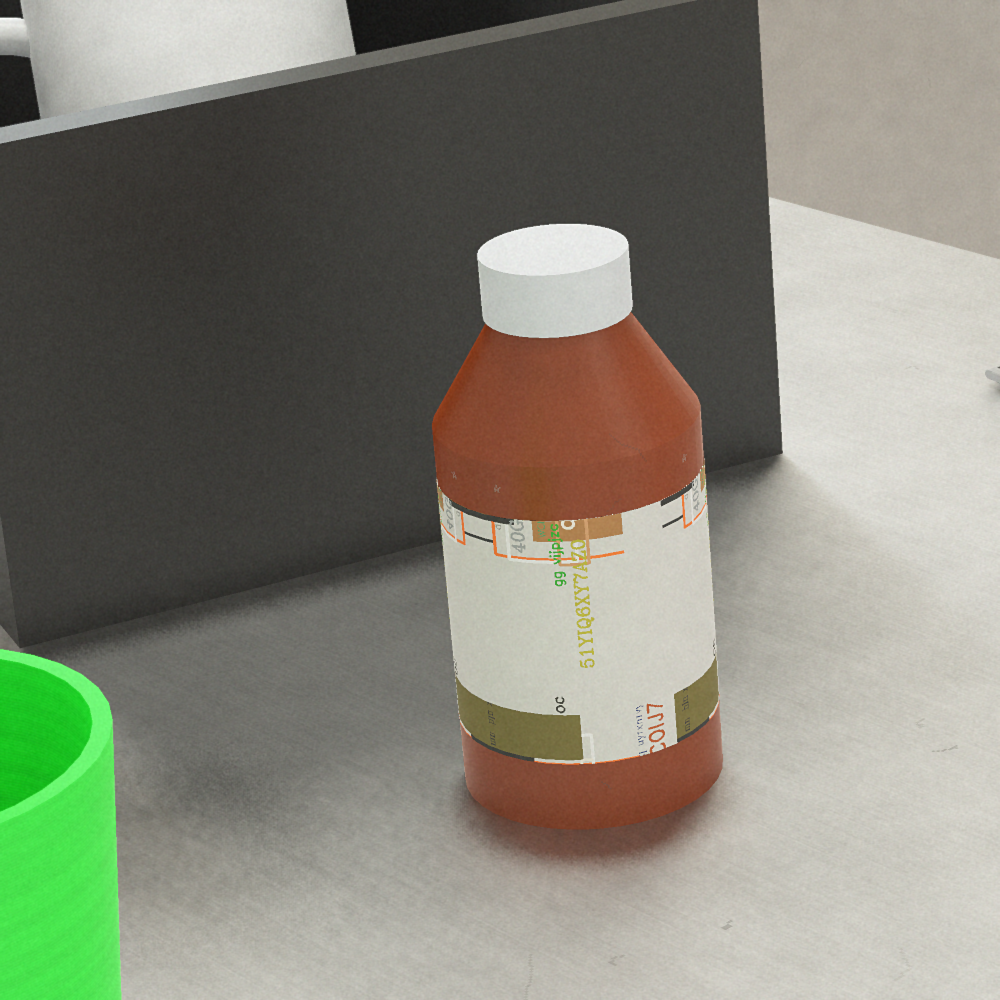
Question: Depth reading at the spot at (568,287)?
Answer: 72.8 centimeters

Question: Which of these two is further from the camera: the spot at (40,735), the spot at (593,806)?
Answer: The spot at (593,806)

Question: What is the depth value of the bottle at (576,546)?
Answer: 73.6 centimeters

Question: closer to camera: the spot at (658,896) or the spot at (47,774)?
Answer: The spot at (47,774)

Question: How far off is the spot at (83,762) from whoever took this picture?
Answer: 55.4 centimeters

